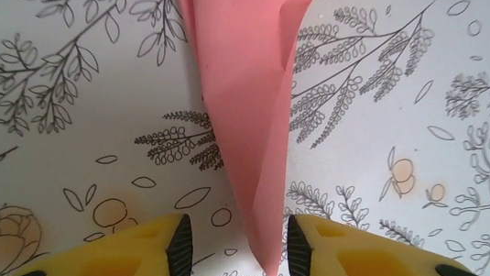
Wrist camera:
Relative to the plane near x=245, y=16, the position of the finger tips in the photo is lower.
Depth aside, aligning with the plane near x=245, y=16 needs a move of 0.1 cm to the right and 4.9 cm up.
